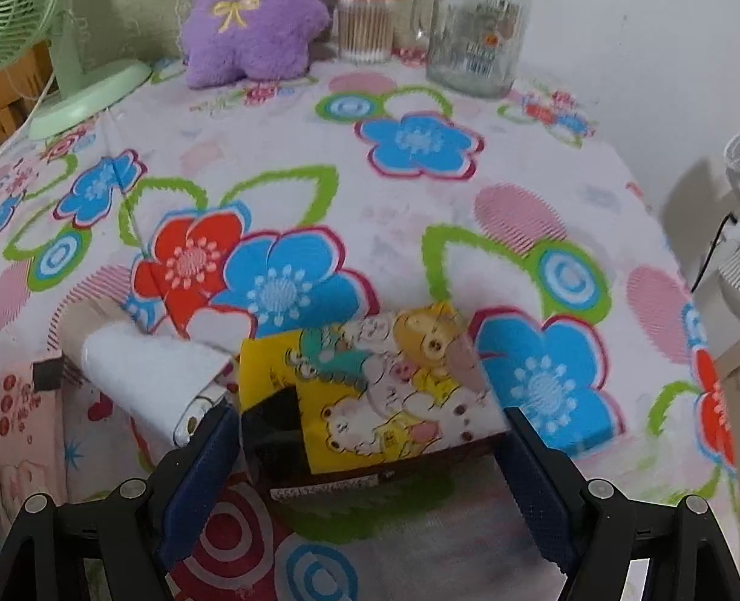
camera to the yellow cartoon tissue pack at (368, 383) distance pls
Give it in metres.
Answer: 0.101
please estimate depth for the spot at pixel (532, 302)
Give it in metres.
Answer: 0.155
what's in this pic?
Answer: A gripper is at a yellow pack printed with cartoon animals, on a surface covered with a flowery cloth.
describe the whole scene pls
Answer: A white cloth with big blue and red flowers covers the surface, and a cartoon-print pack sits between the gripper's two jaws. To its left are a white tube-like item and part of a pinkish pack. A purple plush toy, a container of thin sticks, a clear glass mug and a green fan stand toward the back.
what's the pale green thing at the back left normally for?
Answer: Blowing air to cool people
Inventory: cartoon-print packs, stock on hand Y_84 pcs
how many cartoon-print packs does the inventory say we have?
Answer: The inventory lists Y_84 pcs on hand.
